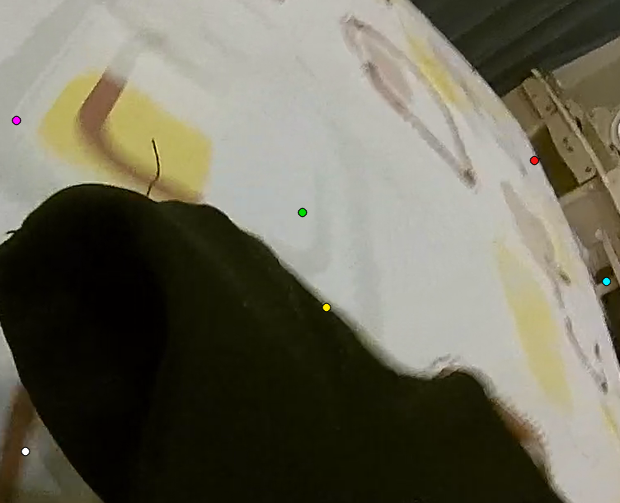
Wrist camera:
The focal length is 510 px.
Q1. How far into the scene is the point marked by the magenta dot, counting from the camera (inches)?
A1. Close to 7.0 in.

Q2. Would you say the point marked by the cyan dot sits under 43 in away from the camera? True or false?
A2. false

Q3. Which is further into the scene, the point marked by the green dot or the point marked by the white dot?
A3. The point marked by the green dot, I'd say.

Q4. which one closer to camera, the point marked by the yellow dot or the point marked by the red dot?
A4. Going with the point marked by the yellow dot.

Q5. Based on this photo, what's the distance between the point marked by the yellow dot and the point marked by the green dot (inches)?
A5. Somewhere around 2.6 in.

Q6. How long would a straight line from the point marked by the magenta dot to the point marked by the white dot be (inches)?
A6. Best guess: 5.3 in.

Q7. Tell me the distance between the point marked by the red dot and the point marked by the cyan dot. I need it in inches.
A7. About 37.7 in, straight-line.

